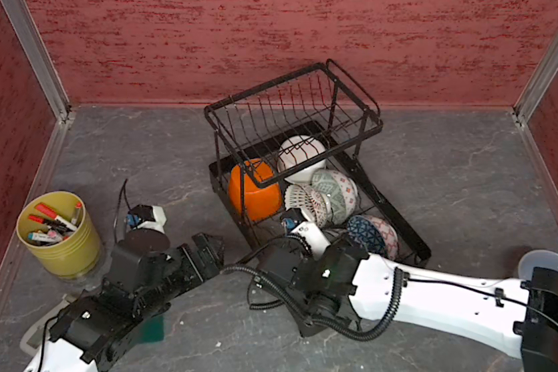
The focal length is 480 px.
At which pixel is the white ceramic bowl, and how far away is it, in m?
(302, 155), 0.813 m
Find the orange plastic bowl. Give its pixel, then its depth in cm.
(254, 192), 95.1 cm
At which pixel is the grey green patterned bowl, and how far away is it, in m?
(341, 193), 0.935 m
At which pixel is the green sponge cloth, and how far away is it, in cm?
(154, 328), 87.9 cm
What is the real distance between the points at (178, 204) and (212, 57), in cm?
35.9
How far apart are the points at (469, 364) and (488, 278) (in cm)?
44.2
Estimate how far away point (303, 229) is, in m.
0.734
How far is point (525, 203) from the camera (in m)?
1.067
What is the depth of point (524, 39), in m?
1.116
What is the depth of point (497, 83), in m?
1.219
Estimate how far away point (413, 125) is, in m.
1.207
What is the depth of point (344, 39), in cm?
110.5
